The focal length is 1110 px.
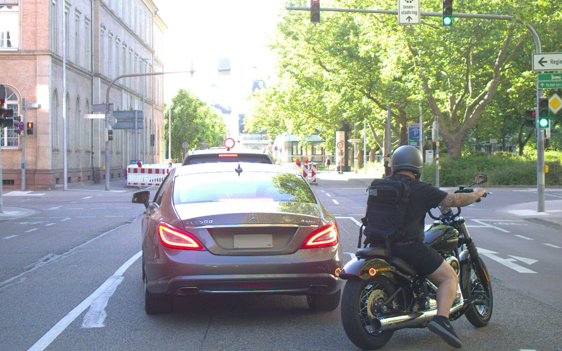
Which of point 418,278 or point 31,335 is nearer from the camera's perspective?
point 418,278

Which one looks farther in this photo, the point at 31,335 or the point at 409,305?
the point at 31,335

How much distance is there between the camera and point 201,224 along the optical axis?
31.9 ft

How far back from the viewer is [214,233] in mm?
9749

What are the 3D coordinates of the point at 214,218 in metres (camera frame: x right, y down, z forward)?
(-0.58, 0.37, 9.71)

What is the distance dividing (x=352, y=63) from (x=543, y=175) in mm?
21081

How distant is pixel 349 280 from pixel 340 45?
207ft

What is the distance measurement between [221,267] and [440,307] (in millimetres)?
1941

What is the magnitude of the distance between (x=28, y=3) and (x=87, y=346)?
41388mm

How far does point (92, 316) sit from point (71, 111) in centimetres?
4161

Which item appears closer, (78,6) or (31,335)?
(31,335)

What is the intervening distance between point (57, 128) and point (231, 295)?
39810 mm

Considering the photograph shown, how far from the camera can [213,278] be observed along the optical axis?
9534 millimetres

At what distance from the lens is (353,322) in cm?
842

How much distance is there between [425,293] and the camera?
8.75 metres

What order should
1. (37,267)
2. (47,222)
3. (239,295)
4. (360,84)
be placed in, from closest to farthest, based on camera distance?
1. (239,295)
2. (37,267)
3. (47,222)
4. (360,84)

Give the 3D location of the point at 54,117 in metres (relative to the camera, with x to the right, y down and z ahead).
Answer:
(-9.83, -2.49, 48.18)

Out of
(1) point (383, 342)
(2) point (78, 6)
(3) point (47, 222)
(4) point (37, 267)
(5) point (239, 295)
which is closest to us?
(1) point (383, 342)

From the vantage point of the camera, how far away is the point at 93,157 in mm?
57379

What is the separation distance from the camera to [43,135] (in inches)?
1898

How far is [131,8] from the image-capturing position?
70991 mm

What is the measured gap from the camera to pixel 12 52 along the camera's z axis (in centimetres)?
4803

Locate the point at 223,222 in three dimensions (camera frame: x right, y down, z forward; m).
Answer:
(-0.51, 0.40, 9.69)
